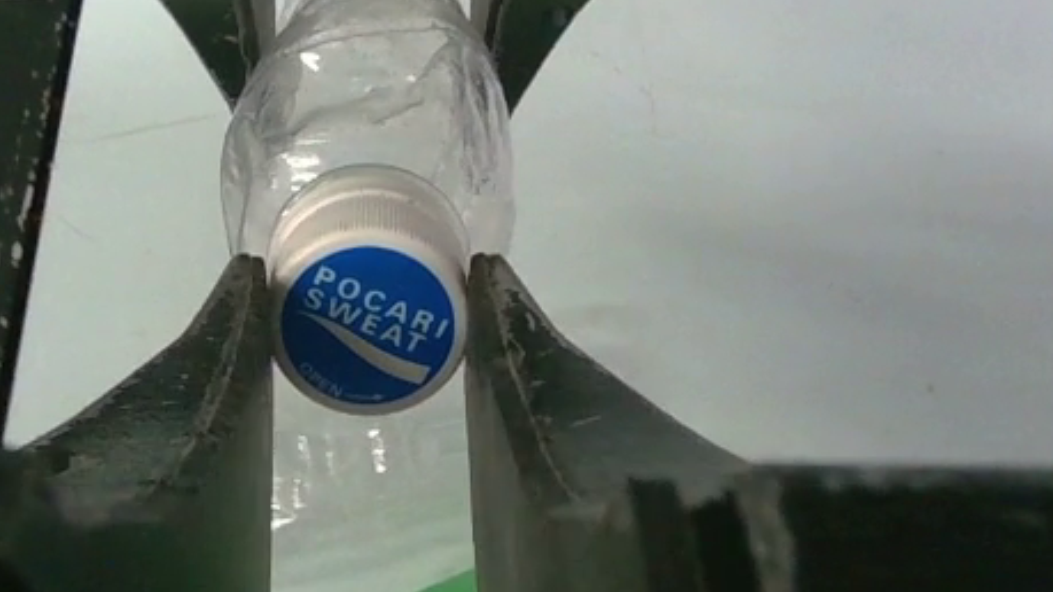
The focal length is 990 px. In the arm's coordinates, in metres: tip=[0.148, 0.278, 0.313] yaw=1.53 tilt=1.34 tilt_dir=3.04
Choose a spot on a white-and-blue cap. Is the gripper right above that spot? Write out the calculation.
White-and-blue cap: pixel (372, 329)
Going straight down, the gripper lands at: (375, 275)
Offset right in the picture ≈ -0.004 m
Offset up in the picture ≈ -0.012 m
Picture right, in the arm's axes = (cos(yaw), sin(yaw)) = (cos(1.53), sin(1.53)) = (0.041, 0.999)
Picture up, in the arm's axes = (-sin(yaw), cos(yaw)) = (-0.999, 0.041)
Move = offset right × picture right + offset up × picture up = -0.004 × (0.041, 0.999) + (-0.012) × (-0.999, 0.041) = (0.012, -0.004) m
Target = tip + move = (0.148, 0.278) + (0.012, -0.004) = (0.160, 0.274) m
Distance to move = √(0.012² + (-0.004)²) = 0.013 m
Lined up (within 0.02 m)? 0.013 < 0.02, so yes
